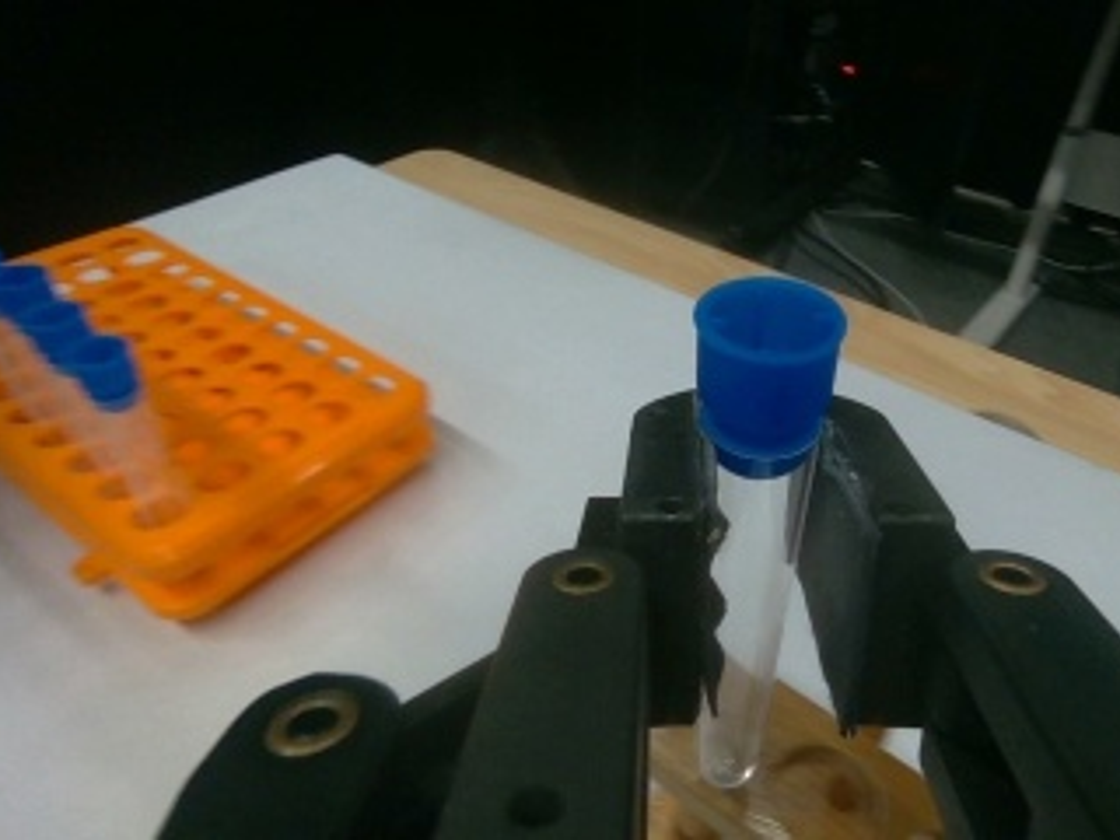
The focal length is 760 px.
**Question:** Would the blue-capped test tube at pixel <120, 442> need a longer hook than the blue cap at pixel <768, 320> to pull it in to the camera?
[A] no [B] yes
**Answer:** B

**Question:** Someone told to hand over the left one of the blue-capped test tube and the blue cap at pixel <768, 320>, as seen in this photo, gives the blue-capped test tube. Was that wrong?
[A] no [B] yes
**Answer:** A

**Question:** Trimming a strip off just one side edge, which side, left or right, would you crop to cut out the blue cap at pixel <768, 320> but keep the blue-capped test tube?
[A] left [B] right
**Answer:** B

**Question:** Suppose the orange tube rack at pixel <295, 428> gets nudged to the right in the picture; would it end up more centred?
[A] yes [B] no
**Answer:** A

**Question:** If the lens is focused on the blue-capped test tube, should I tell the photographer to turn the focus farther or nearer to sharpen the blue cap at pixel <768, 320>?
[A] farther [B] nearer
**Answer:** B

